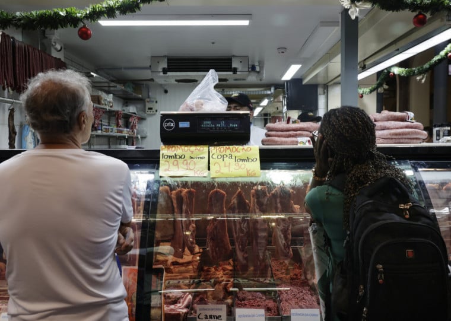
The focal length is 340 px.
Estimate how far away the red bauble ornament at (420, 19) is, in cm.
343.8
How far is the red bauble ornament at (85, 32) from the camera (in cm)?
409.0
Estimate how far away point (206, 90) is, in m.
2.070
